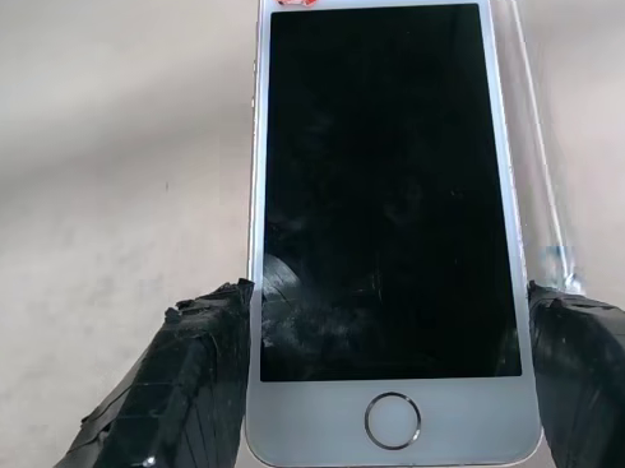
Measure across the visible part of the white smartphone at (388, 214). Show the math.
Physical size ~ 5.8 cm
Endpoints: (250, 214), (517, 214)
Size in pixels = 517 - 250 = 267 px
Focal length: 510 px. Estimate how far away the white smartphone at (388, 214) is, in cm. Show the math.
Distance = focal length * physical size / size in pixels = 510 * 5.8 / 267 = 11.1 cm
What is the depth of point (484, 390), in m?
0.097
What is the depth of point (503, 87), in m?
0.140
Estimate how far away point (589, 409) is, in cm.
7.0
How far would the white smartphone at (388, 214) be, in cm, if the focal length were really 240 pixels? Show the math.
Distance = focal length * physical size / size in pixels = 240 * 5.8 / 267 = 5.2 cm
